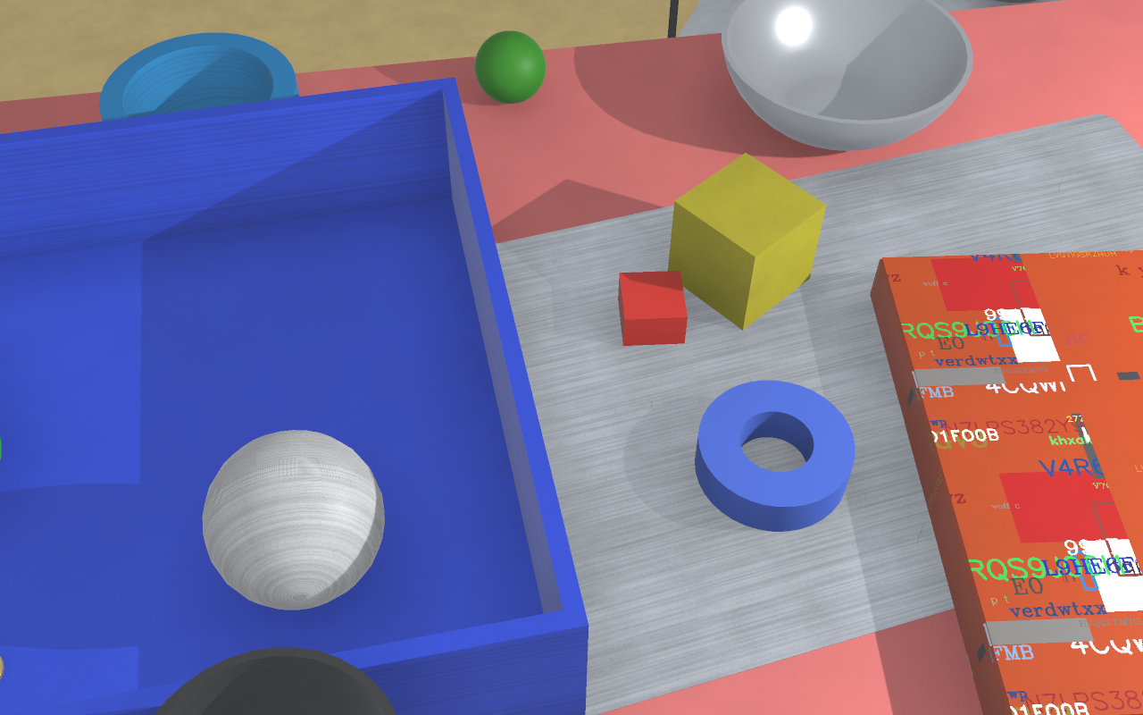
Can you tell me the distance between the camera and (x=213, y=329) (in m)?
0.60

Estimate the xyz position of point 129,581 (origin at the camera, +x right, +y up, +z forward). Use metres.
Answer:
(-0.180, -0.091, 0.512)

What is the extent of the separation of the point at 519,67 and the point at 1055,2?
1.146 feet

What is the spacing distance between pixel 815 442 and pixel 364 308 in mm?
225

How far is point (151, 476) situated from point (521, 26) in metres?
1.79

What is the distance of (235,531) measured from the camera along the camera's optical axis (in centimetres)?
46.0

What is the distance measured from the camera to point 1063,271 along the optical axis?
0.60 m

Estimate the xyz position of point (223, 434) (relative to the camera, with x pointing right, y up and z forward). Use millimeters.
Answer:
(-155, -34, 560)

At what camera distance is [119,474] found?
0.55 meters

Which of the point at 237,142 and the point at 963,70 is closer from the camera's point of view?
the point at 237,142

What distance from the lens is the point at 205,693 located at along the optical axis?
38.0 centimetres

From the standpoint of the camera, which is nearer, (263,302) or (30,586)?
(30,586)

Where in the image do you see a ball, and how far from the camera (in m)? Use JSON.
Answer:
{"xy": [510, 67], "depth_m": 0.684}

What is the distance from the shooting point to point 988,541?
50.1 cm

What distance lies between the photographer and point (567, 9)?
7.393 ft

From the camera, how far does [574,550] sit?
526mm

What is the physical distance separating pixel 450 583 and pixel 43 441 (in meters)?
0.20

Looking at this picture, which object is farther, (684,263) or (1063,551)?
(684,263)
